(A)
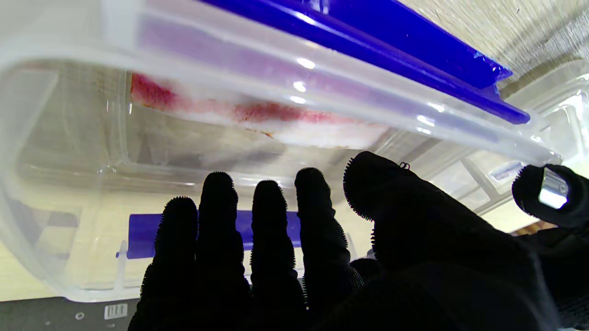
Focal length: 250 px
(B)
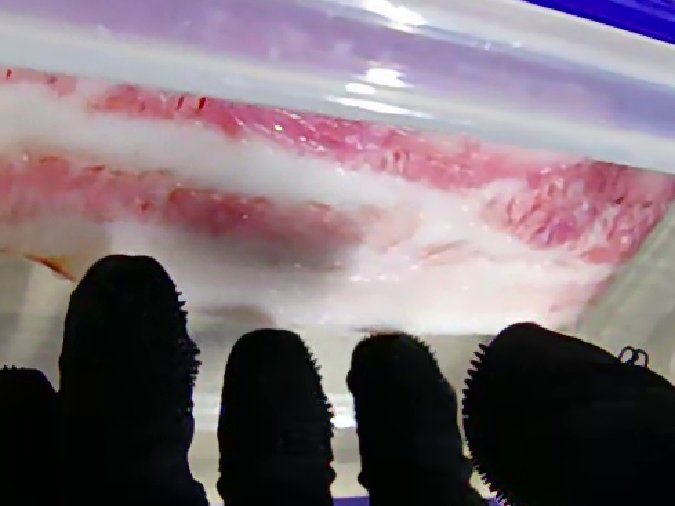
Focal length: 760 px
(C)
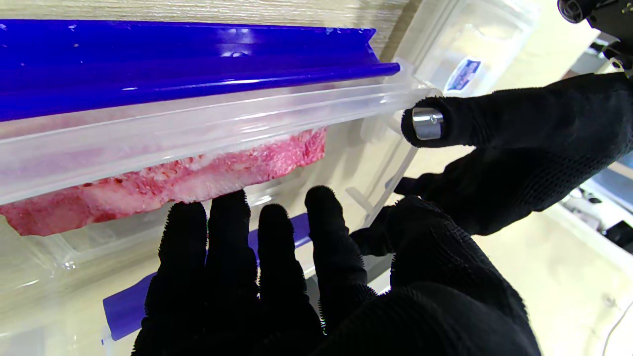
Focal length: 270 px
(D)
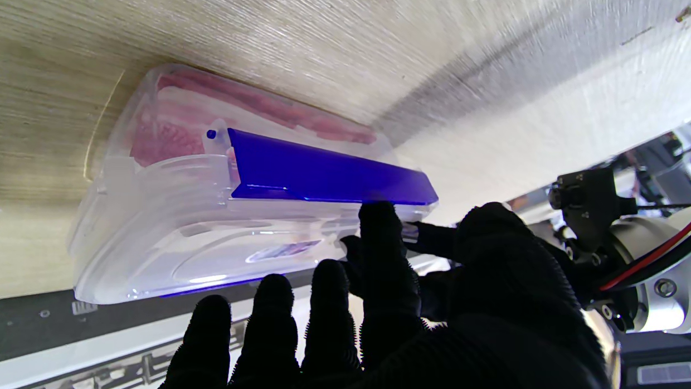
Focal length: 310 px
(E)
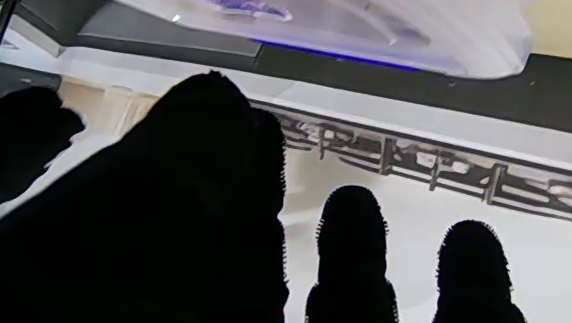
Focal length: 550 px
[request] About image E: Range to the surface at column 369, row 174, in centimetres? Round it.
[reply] It's roughly 52 cm from the lens.
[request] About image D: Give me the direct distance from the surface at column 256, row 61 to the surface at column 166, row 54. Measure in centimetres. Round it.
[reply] 4 cm or so.
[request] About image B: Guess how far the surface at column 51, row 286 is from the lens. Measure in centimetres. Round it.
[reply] It's roughly 14 cm from the lens.
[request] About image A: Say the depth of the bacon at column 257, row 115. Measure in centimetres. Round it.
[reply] The bacon at column 257, row 115 sits about 12 cm away.
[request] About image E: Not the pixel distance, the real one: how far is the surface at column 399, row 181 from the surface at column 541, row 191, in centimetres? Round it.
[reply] Roughly 12 cm.
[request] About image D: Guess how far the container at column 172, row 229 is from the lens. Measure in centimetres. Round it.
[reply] It's roughly 11 cm from the lens.
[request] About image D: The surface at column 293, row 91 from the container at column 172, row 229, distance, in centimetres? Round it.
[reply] My estimate is 10 cm.
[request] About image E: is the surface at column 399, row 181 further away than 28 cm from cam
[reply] Yes
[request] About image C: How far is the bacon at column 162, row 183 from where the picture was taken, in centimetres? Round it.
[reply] It's 12 cm away.
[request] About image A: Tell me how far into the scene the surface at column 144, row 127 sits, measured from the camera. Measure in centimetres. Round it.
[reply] It's roughly 13 cm from the lens.
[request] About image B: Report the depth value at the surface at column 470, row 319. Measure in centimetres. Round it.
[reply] Around 16 cm.
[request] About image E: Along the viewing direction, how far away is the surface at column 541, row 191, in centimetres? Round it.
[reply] It's roughly 44 cm from the lens.
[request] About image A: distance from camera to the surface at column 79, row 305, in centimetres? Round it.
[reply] Approximately 31 cm.
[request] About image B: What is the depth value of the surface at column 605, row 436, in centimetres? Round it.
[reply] Depth: 7 cm.
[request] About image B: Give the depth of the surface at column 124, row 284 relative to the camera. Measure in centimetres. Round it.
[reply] Its depth is about 11 cm.
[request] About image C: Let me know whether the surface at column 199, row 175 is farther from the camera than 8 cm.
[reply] Yes
